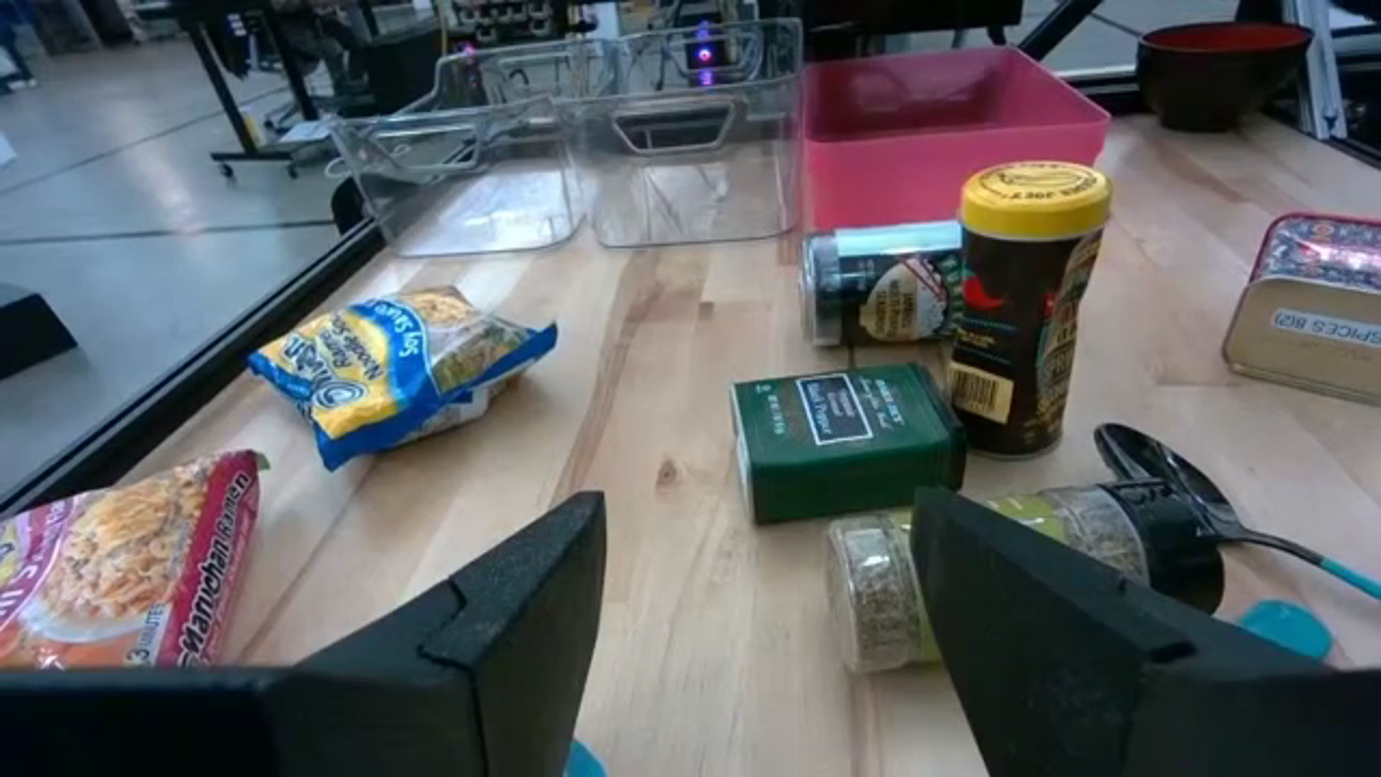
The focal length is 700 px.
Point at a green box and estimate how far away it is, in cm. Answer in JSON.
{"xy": [851, 432], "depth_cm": 26.1}
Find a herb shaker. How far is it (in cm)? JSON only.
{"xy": [1125, 521], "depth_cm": 19.6}
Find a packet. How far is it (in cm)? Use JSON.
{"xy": [395, 365], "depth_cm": 33.1}
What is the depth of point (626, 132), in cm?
45.0
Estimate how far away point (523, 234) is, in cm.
51.4
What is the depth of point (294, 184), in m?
3.749
